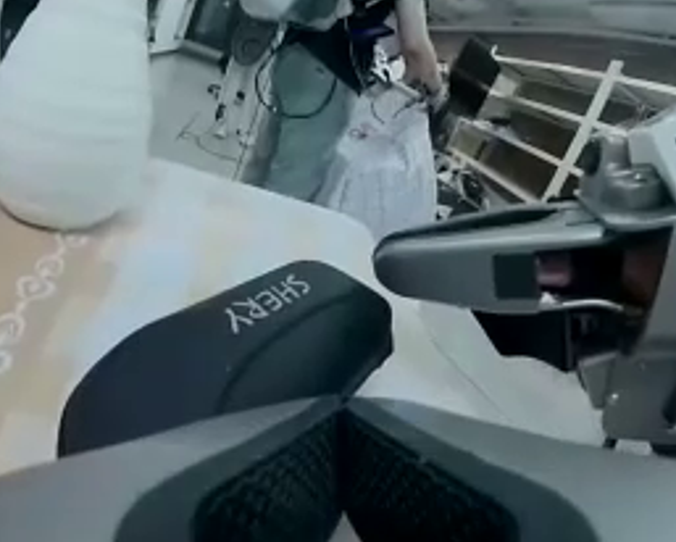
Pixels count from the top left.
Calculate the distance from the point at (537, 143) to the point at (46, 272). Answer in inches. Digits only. 169.3
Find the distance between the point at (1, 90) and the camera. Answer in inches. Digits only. 6.3
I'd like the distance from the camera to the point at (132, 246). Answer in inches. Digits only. 9.3
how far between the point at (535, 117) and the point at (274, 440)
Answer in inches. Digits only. 178.2
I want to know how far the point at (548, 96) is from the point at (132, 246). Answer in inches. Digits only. 177.5
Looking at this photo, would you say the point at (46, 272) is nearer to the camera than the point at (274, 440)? No
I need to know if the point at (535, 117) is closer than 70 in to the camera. No
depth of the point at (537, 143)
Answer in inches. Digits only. 143.7
